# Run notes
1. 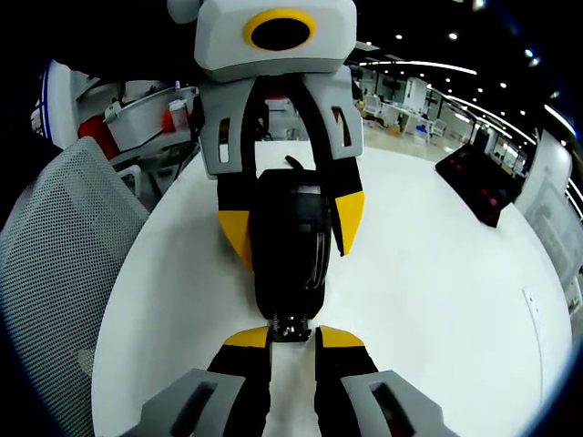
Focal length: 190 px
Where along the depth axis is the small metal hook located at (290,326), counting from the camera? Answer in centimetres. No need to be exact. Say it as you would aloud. twelve centimetres
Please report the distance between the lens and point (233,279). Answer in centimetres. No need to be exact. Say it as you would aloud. sixteen centimetres
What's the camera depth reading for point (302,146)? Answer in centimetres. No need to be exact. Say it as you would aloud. forty-two centimetres
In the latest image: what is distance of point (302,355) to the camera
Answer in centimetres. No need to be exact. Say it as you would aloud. twelve centimetres
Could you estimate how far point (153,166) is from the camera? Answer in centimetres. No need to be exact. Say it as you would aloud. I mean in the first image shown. one hundred twelve centimetres
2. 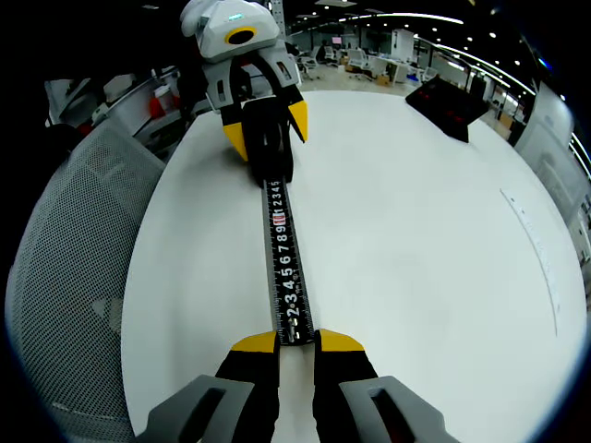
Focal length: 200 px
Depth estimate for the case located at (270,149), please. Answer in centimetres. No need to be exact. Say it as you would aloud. eighteen centimetres
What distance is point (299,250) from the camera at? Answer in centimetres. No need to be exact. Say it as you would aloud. sixteen centimetres
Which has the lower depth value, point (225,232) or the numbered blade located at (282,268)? the numbered blade located at (282,268)
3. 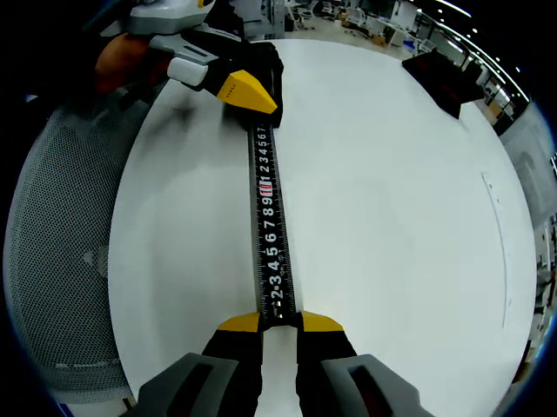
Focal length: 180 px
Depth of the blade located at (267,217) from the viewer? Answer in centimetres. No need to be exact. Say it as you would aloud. thirteen centimetres
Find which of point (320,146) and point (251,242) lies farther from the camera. point (320,146)
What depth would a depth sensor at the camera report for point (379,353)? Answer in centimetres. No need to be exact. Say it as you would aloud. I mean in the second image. eleven centimetres
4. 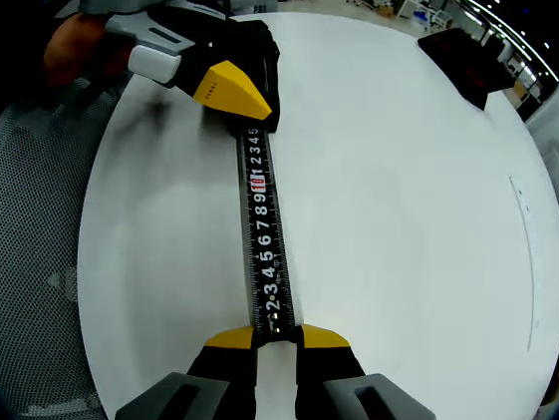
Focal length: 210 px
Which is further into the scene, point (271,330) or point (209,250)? point (209,250)
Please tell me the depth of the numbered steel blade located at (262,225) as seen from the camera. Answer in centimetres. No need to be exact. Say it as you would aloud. twelve centimetres
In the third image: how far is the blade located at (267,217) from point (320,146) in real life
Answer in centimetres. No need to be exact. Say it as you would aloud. ten centimetres
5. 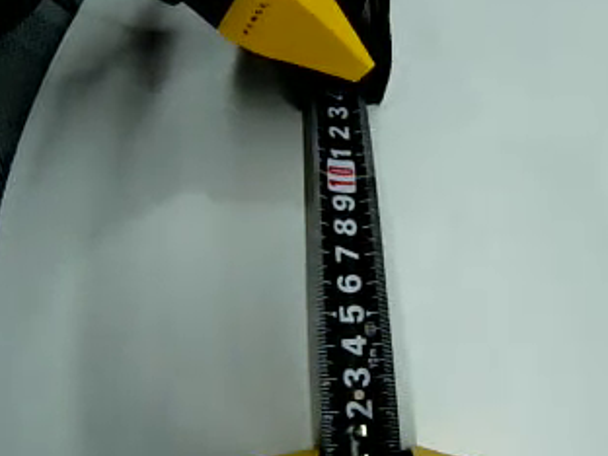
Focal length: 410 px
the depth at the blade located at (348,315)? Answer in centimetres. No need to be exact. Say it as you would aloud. twelve centimetres
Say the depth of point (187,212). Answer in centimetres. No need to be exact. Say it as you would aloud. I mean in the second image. twenty centimetres
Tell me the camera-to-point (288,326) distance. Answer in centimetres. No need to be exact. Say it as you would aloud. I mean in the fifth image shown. fourteen centimetres
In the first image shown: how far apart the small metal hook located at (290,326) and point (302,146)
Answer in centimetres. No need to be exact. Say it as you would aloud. forty centimetres
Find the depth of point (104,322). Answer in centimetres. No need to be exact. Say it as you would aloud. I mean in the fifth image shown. fifteen centimetres
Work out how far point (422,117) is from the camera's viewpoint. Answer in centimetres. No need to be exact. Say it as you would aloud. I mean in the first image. three hundred five centimetres
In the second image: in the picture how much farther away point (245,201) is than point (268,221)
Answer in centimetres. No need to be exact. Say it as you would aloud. three centimetres
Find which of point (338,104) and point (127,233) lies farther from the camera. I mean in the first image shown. point (127,233)
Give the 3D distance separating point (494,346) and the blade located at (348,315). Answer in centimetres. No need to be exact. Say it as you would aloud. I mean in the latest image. five centimetres
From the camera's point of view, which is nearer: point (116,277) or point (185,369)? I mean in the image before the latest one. point (185,369)
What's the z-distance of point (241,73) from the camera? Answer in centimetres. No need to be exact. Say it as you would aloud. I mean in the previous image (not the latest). eleven centimetres
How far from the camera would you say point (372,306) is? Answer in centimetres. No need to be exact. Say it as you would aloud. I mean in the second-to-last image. thirteen centimetres
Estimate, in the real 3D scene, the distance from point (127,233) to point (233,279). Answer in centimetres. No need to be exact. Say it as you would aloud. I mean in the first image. eighteen centimetres
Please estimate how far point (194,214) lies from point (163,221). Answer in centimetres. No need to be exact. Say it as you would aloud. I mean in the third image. three centimetres
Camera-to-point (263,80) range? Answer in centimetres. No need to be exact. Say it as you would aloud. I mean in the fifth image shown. eighteen centimetres
